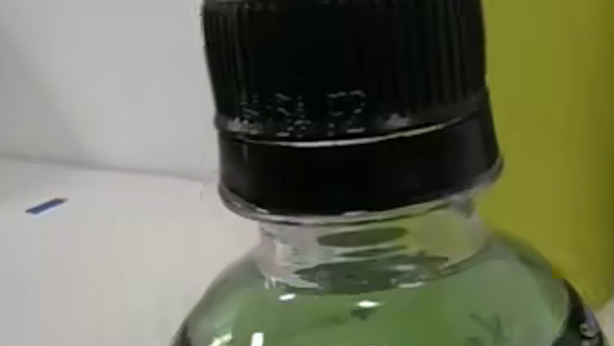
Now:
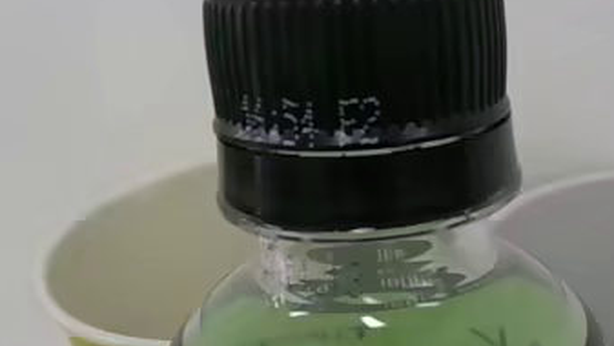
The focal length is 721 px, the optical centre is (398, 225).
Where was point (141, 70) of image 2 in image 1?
out of view
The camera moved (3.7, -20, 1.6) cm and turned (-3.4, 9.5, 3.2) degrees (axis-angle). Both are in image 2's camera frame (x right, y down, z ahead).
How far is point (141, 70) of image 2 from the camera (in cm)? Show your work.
Same point in image 1: out of view, so can't triangulate
Depth by eye ~ 44.7 cm
